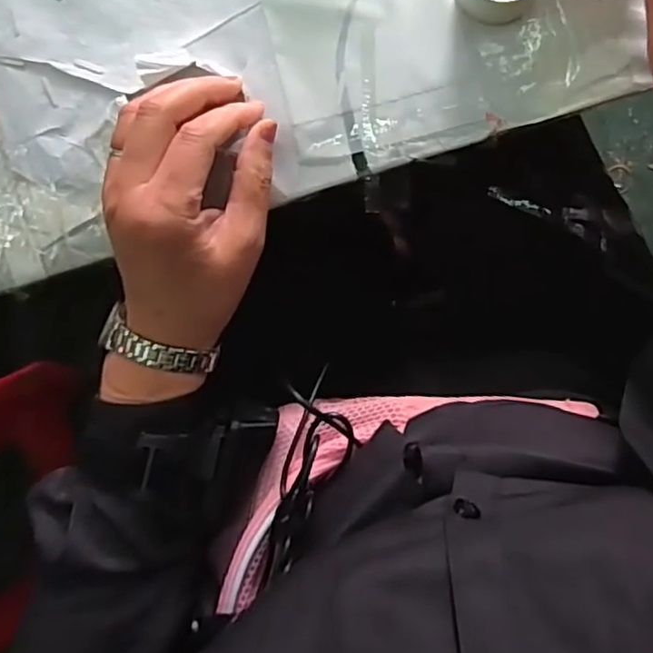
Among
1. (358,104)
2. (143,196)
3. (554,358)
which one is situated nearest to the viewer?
(143,196)

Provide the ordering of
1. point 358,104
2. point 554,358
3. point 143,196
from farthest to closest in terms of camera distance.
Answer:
point 554,358 → point 358,104 → point 143,196

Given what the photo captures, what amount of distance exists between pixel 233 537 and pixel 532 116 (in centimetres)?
30.1

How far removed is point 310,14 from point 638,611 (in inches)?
12.58

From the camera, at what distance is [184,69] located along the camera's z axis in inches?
13.79

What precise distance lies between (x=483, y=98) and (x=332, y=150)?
0.303 ft

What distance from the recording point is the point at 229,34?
34.8 centimetres

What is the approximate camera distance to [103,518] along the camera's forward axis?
36.8 centimetres

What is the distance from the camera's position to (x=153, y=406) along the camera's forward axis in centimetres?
35.9

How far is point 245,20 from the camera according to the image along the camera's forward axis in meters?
0.35

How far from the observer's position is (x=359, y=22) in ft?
1.10

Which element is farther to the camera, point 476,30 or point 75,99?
point 75,99

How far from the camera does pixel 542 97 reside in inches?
12.93

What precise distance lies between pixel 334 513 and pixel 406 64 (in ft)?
0.83

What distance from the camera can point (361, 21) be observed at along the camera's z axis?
33.5cm

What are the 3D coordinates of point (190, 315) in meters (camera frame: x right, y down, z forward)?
(-0.070, -0.010, 0.346)

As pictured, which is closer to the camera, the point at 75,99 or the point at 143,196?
the point at 143,196

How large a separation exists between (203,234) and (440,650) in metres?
0.21

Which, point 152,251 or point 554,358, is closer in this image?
point 152,251

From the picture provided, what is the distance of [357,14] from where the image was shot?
334 mm

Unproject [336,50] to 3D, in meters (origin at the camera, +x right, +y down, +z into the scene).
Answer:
(0.005, -0.162, 0.340)

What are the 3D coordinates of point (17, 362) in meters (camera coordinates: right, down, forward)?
(-0.606, 0.048, 1.379)

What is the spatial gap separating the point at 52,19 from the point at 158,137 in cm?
12.9
